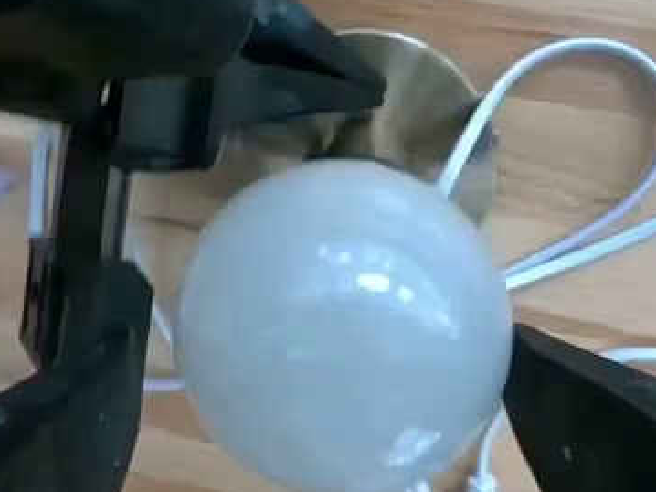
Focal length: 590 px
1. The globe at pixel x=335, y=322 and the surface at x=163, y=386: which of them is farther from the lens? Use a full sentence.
Of the globe at pixel x=335, y=322 and the surface at x=163, y=386, the one farther from the camera is the surface at x=163, y=386.
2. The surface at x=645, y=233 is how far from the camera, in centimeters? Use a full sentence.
The distance between the lens and the surface at x=645, y=233 is 23.9 cm.
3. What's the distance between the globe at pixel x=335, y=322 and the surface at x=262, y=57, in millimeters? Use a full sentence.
Between the globe at pixel x=335, y=322 and the surface at x=262, y=57, the distance is 104 mm.
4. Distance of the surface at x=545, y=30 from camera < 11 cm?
nope
